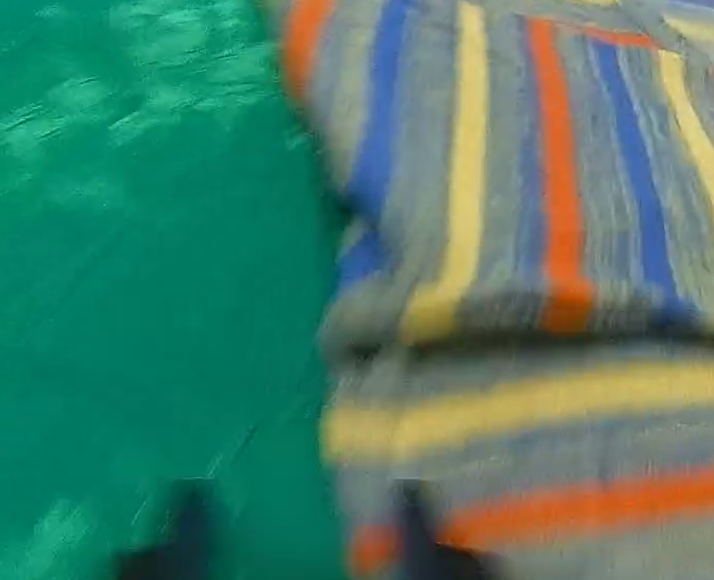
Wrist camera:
depth at pixel <405, 359>: 5.3in
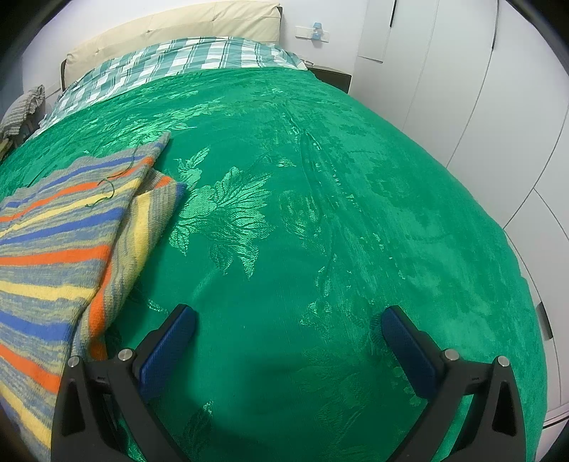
depth at pixel <447, 299>: 4.0in
